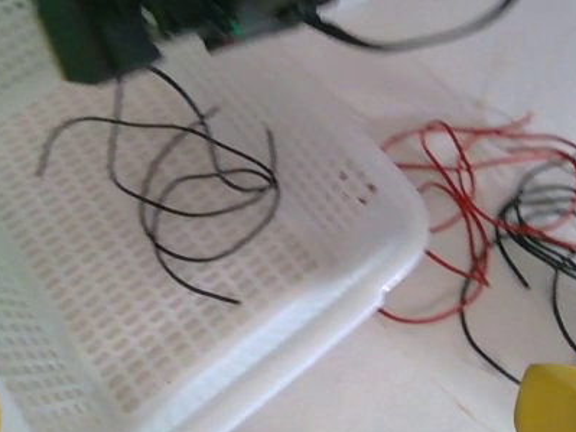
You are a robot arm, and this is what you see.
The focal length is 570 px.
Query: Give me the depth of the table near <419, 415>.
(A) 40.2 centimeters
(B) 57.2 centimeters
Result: (A)
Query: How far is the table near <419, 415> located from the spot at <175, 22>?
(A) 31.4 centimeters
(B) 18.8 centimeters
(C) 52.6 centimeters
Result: (A)
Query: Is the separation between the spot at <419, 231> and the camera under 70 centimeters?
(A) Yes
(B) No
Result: (A)
